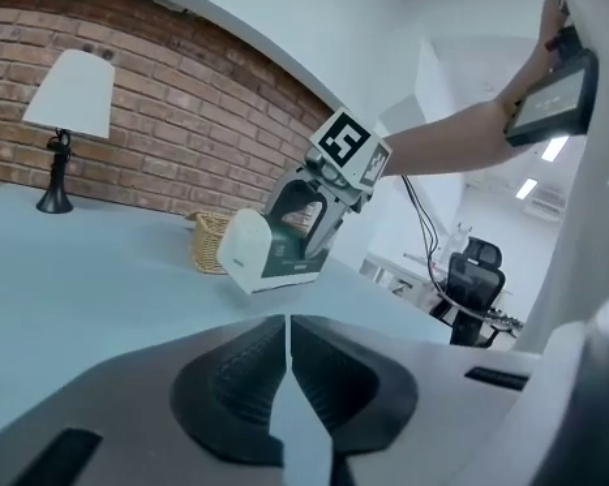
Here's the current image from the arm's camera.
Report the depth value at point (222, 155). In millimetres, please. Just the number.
645
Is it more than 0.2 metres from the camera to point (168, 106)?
Yes.
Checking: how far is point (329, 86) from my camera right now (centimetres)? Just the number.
66.7
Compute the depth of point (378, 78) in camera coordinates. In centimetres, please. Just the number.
83.0
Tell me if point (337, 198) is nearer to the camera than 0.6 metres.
Yes.
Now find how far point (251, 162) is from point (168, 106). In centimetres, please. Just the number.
36.8
